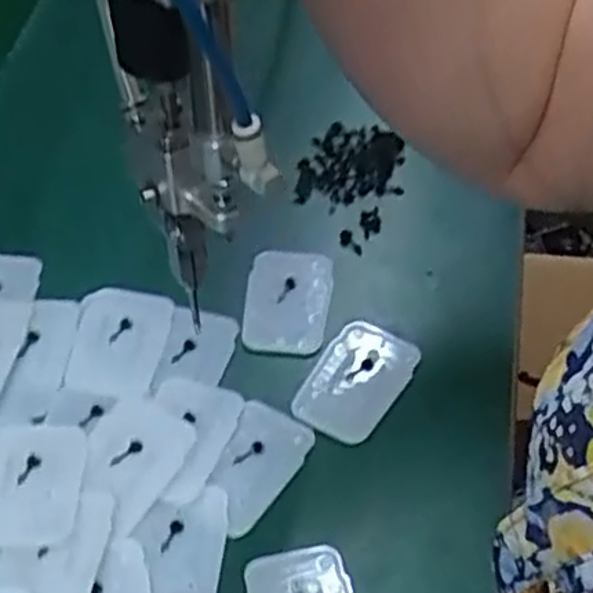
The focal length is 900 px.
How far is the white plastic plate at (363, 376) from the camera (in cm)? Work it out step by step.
Edge pixels: (389, 332), (322, 435)
Actual span ≈ 6.3 cm
Span in pixels = sqrt((389 - 322)^2 + (435 - 332)^2) = 123 px
Distance from the camera = focal length * actual span / span in pixels = 900 * 6.3 / 123 = 46.1 cm
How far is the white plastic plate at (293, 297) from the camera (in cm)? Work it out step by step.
Edge pixels: (287, 251), (287, 355)
Actual span ≈ 5.7 cm
Span in pixels = 355 - 251 = 104 px
Distance from the camera = focal length * actual span / span in pixels = 900 * 5.7 / 104 = 49.3 cm
